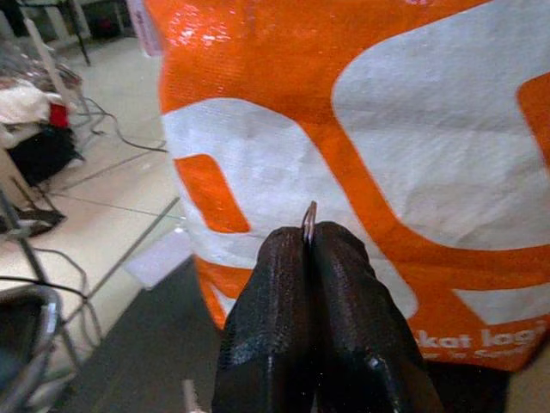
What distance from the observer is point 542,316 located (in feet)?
0.670

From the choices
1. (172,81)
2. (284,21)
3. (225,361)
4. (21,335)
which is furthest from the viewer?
(21,335)

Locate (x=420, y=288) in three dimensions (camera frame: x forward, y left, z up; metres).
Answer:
(0.205, -0.086, -0.051)

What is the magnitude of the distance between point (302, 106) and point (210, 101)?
5.1 cm

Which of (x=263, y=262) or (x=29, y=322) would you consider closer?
(x=263, y=262)

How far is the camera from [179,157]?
8.29 inches

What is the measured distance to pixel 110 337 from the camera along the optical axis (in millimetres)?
344

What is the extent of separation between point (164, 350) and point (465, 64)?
1.066 ft

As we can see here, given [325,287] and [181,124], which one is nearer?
[325,287]

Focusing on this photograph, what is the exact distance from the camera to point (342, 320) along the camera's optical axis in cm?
6.2

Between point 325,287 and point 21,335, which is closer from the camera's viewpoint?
point 325,287

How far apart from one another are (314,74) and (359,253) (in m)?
0.098

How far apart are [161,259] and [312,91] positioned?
327 millimetres

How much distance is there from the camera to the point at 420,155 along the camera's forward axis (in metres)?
0.157

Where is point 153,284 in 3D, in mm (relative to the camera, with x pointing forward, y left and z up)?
(391, 136, -91)

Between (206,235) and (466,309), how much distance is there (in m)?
0.170

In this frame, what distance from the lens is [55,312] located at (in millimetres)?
566

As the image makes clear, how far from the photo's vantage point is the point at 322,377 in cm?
6.2

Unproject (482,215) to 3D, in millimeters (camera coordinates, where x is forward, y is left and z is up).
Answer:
(165, -99, -6)

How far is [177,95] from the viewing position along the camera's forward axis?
188 millimetres

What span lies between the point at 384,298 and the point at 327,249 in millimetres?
17

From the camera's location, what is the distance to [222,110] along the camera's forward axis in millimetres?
180

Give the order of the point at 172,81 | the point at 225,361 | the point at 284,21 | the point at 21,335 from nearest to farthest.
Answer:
the point at 225,361 → the point at 284,21 → the point at 172,81 → the point at 21,335
